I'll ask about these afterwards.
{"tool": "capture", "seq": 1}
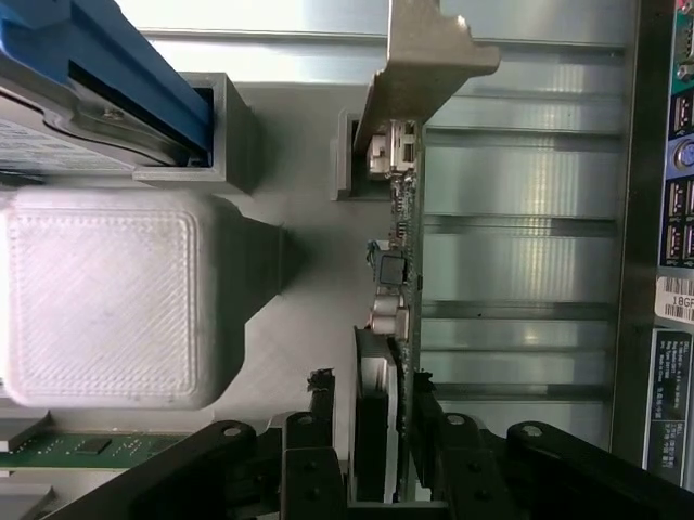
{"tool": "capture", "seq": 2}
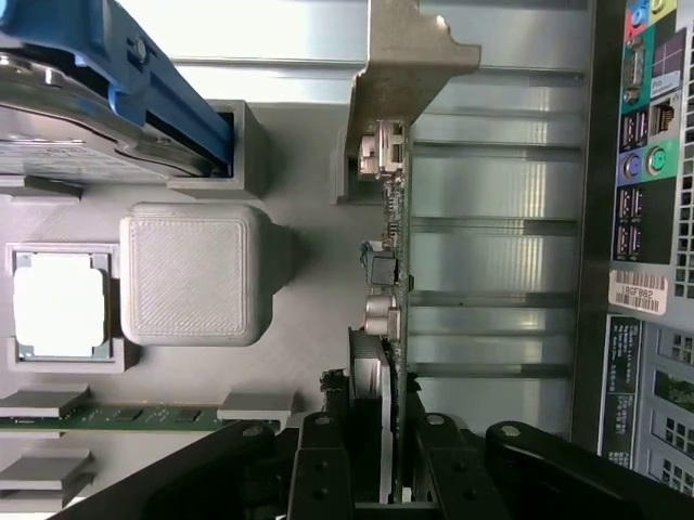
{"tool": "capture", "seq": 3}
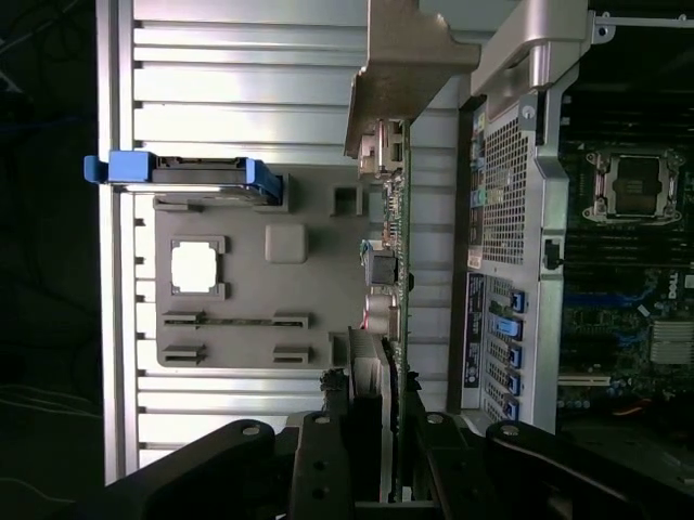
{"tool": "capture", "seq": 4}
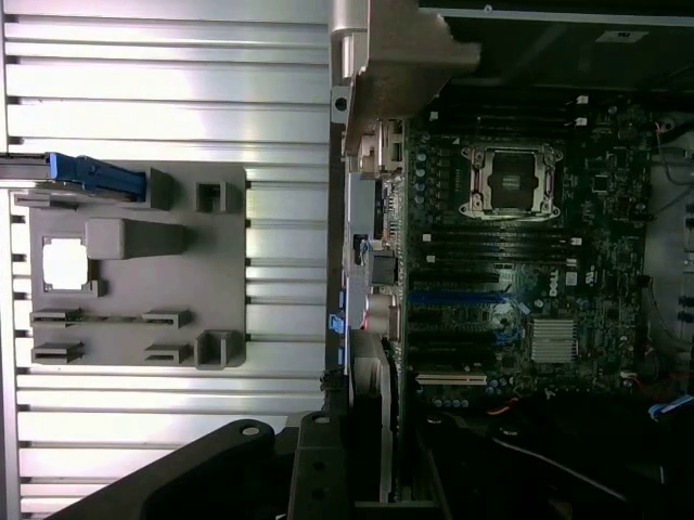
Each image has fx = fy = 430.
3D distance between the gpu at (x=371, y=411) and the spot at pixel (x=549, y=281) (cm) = 36.9
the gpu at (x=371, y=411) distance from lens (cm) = 12.2
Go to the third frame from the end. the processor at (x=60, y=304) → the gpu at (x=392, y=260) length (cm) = 17.2
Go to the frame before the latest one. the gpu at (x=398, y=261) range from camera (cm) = 13.7
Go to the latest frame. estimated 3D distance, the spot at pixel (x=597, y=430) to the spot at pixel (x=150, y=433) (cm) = 43.4
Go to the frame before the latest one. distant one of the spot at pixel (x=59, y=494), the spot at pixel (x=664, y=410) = spot at pixel (x=59, y=494)
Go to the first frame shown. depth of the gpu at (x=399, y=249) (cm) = 13.3
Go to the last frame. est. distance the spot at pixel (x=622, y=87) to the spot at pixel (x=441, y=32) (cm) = 41.8
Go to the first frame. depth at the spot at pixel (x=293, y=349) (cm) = 19.5
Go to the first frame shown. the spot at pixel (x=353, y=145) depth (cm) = 15.1
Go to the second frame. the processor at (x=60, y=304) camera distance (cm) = 20.7
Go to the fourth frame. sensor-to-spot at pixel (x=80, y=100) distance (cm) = 43.1
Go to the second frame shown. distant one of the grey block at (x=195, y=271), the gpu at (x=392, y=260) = gpu
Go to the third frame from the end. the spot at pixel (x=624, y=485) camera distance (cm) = 8.2
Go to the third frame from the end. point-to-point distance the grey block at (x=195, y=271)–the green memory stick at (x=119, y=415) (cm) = 17.0
